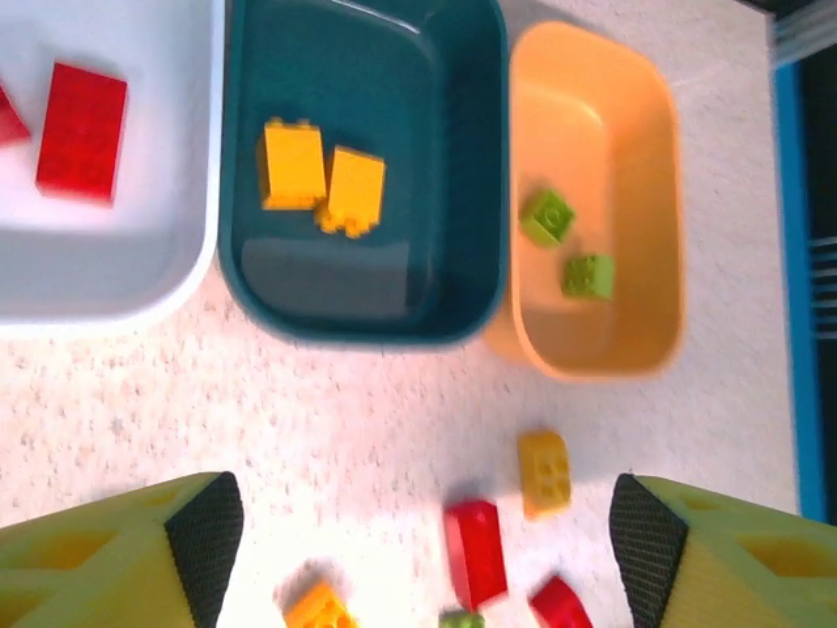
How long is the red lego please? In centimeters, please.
6.4
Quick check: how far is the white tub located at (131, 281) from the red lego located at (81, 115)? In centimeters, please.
8.6
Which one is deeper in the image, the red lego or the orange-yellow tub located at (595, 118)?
orange-yellow tub
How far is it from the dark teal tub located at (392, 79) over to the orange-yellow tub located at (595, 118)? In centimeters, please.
18.9
